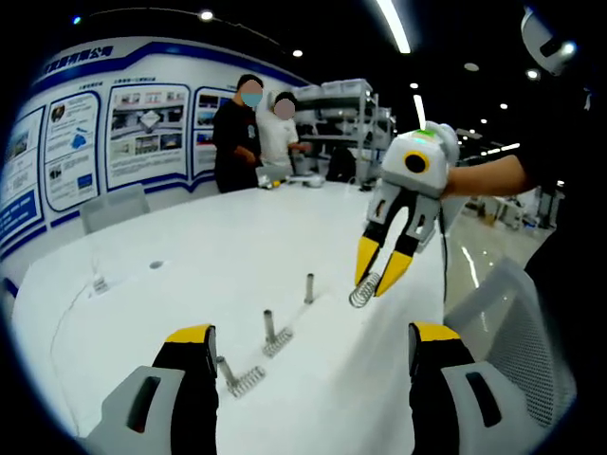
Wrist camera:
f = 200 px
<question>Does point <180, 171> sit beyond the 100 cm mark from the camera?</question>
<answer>Yes</answer>
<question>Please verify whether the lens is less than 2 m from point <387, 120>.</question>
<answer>No</answer>
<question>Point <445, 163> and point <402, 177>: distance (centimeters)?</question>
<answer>5.2 cm</answer>
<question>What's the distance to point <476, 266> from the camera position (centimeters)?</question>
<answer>189.2 cm</answer>
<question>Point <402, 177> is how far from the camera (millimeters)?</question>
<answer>200 mm</answer>
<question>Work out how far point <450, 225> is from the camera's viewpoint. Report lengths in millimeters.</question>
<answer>901 mm</answer>
